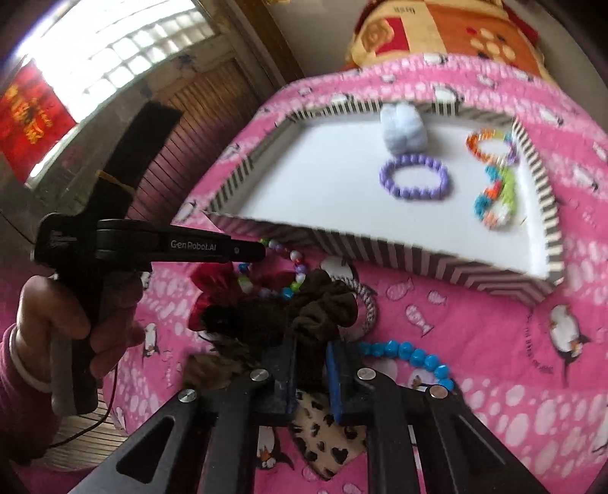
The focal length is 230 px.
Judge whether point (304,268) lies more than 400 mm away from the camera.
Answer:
no
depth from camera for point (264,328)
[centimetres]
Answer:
14.5 cm
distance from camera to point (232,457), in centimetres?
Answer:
4.2 cm
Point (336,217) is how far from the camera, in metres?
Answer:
0.210 m
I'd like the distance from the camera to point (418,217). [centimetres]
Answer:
17.4 cm
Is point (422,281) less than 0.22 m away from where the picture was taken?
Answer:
yes
